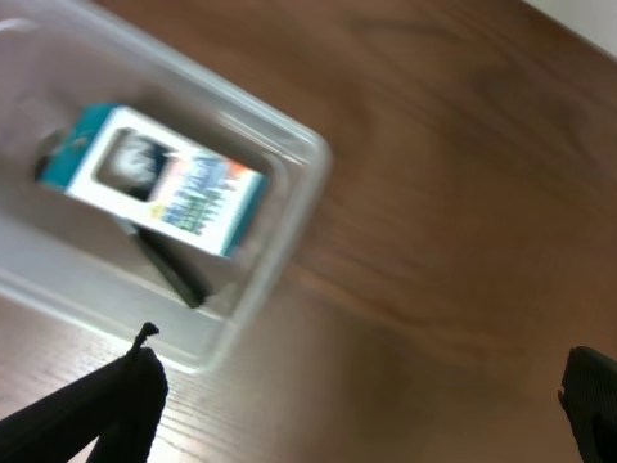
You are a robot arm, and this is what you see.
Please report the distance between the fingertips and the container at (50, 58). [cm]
roughly 40.2 centimeters

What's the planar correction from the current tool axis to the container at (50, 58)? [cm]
26.1 centimeters to the left / 5.8 centimeters up

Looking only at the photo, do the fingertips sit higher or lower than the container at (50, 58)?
lower

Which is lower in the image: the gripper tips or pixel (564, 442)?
pixel (564, 442)

